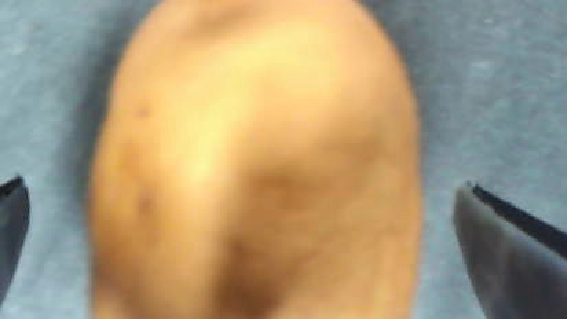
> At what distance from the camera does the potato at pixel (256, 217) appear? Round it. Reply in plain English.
Looking through the camera, the potato at pixel (256, 217) is about 9 centimetres away.
